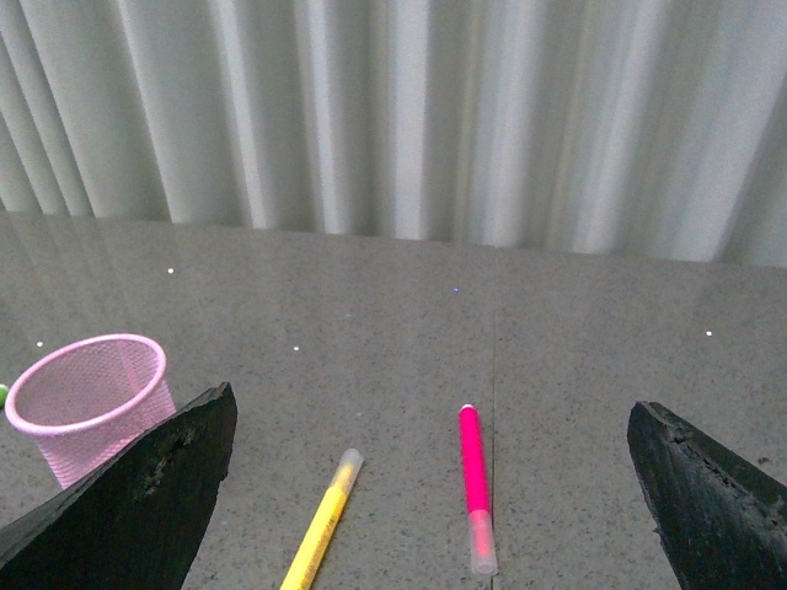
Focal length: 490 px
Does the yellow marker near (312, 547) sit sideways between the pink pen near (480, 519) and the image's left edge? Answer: Yes
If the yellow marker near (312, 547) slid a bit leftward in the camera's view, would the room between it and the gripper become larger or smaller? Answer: Larger
